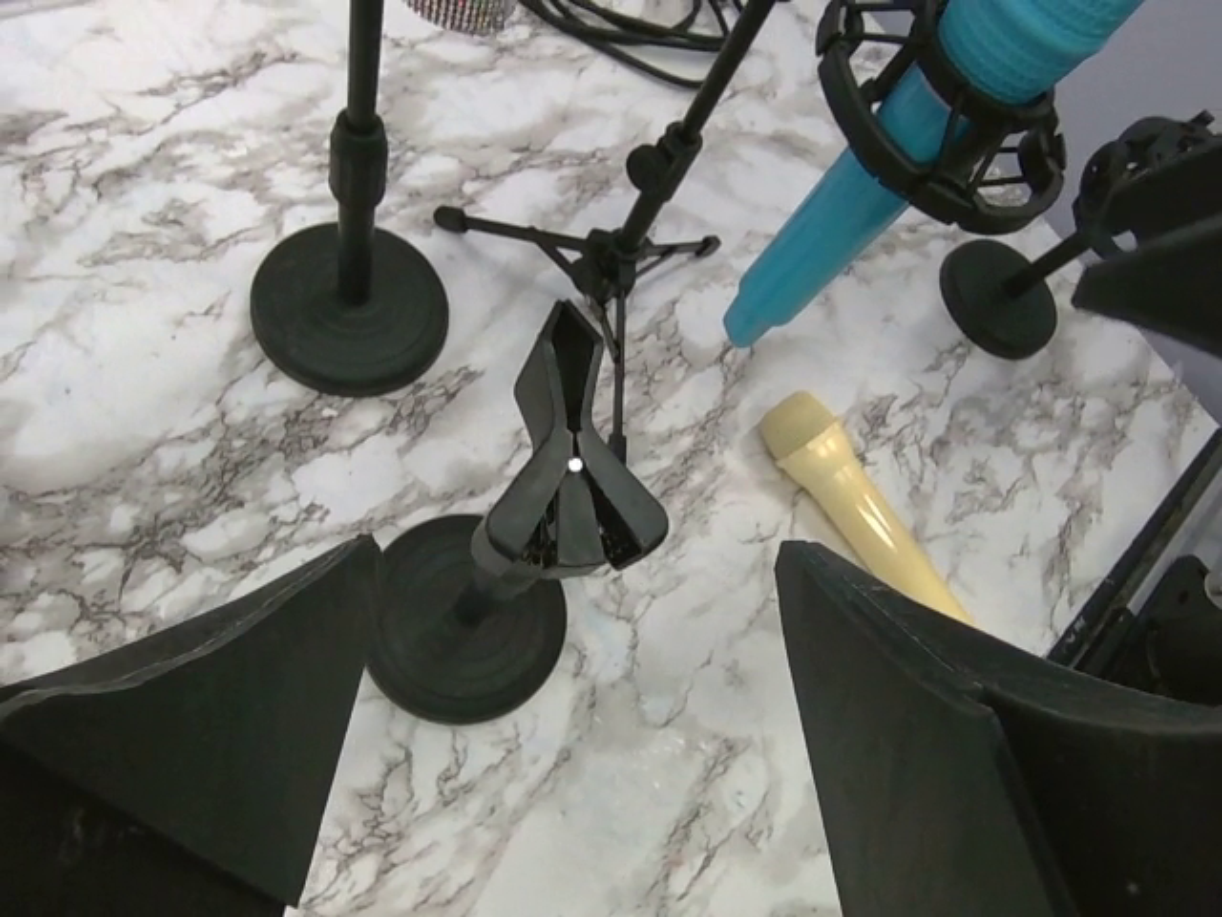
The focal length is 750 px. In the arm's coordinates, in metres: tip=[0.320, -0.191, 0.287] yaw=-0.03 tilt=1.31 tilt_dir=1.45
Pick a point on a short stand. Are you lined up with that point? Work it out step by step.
Short stand: pixel (350, 314)
Spot straight below the gripper: (444, 703)
Error right in the picture ≈ -0.072 m
Error up in the picture ≈ 0.207 m
Picture right, in the arm's axes = (cos(yaw), sin(yaw)) = (cos(-0.03), sin(-0.03)) = (1.000, -0.030)
Picture up, in the arm's axes = (-sin(yaw), cos(yaw)) = (0.030, 1.000)
Move = error right × picture right + error up × picture up = -0.072 × (1.000, -0.030) + 0.207 × (0.030, 1.000) = (-0.066, 0.209) m
Target = tip + move = (0.320, -0.191) + (-0.066, 0.209) = (0.254, 0.018) m
Length of the move = √((-0.066)² + 0.209²) = 0.219 m
Lined up (within 0.02 m)? 0.219 ≥ 0.02, so no
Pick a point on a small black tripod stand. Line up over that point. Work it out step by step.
Small black tripod stand: pixel (613, 258)
Spot straight below the gripper: (444, 703)
Error right in the picture ≈ 0.069 m
Error up in the picture ≈ 0.243 m
Picture right, in the arm's axes = (cos(yaw), sin(yaw)) = (cos(-0.03), sin(-0.03)) = (1.000, -0.030)
Picture up, in the arm's axes = (-sin(yaw), cos(yaw)) = (0.030, 1.000)
Move = error right × picture right + error up × picture up = 0.069 × (1.000, -0.030) + 0.243 × (0.030, 1.000) = (0.076, 0.241) m
Target = tip + move = (0.320, -0.191) + (0.076, 0.241) = (0.396, 0.050) m
Length of the move = √(0.076² + 0.241²) = 0.253 m
Already lined up (within 0.02 m)? 0.253 ≥ 0.02, so no
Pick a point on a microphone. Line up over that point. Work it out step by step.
Microphone: pixel (995, 52)
Spot straight below the gripper: (444, 703)
Error right in the picture ≈ 0.113 m
Error up in the picture ≈ 0.154 m
Picture right, in the arm's axes = (cos(yaw), sin(yaw)) = (cos(-0.03), sin(-0.03)) = (1.000, -0.030)
Picture up, in the arm's axes = (-sin(yaw), cos(yaw)) = (0.030, 1.000)
Move = error right × picture right + error up × picture up = 0.113 × (1.000, -0.030) + 0.154 × (0.030, 1.000) = (0.118, 0.151) m
Target = tip + move = (0.320, -0.191) + (0.118, 0.151) = (0.438, -0.040) m
Length of the move = √(0.118² + 0.151²) = 0.192 m
Already lined up (within 0.02 m)? 0.192 ≥ 0.02, so no
